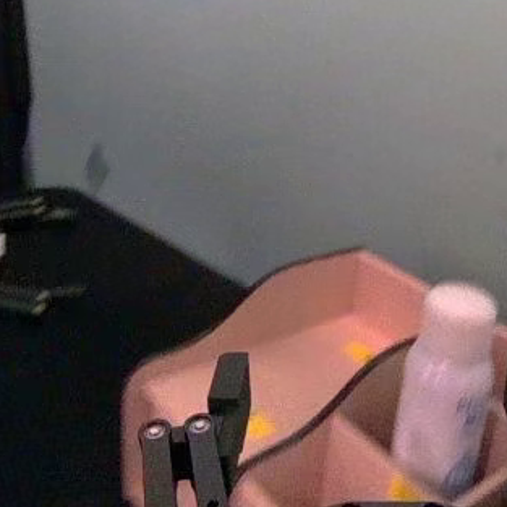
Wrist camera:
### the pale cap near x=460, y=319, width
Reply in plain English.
Close to 3.2 centimetres.

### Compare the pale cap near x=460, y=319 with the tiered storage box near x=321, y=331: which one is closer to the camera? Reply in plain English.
It's the pale cap.

